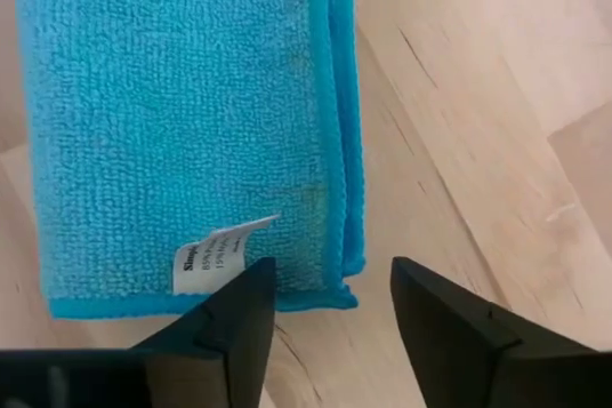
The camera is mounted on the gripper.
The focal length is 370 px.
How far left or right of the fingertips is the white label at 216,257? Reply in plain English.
Measured sideways from the fingers, the position of the white label at 216,257 is 3.8 centimetres left.
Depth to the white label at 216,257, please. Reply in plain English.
In camera coordinates, the white label at 216,257 has a depth of 11.4 centimetres.
